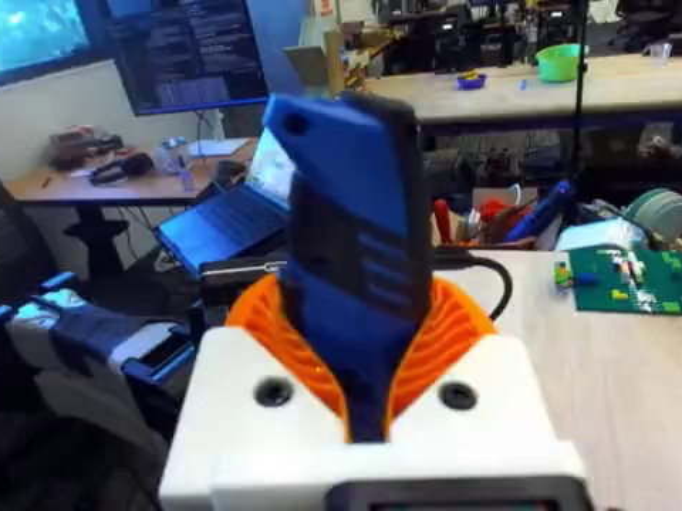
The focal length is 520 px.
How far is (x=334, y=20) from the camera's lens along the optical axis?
248.1 cm

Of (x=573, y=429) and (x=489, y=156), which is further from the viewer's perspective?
(x=489, y=156)

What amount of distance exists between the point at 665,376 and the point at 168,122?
290.0 cm

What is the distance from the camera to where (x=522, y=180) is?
256.6 cm

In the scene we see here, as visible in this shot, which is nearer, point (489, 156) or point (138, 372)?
point (138, 372)

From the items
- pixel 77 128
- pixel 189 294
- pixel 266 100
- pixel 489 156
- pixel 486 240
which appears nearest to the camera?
pixel 486 240

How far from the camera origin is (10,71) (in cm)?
218.2

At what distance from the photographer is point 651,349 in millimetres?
602

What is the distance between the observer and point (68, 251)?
2.166 meters

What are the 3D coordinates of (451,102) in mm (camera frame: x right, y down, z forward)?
(472, -655, 2206)

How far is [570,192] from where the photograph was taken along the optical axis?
100.8 centimetres

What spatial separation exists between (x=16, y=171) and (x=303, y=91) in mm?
1249

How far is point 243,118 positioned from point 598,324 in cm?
192.8

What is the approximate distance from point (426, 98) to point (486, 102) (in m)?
0.298

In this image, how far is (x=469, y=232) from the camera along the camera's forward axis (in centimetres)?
113.3

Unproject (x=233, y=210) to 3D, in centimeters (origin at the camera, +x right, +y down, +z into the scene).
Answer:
(-24.2, -10.2, 117.8)

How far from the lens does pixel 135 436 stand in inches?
17.88

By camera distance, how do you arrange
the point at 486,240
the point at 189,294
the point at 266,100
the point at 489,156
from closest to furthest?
the point at 486,240 < the point at 266,100 < the point at 189,294 < the point at 489,156

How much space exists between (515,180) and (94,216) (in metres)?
1.917

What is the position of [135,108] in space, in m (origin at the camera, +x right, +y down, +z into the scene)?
(-0.806, -0.579, 2.047)

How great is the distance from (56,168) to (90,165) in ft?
0.529

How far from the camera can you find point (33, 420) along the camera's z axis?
1.898 meters

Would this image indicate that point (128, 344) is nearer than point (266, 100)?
Yes
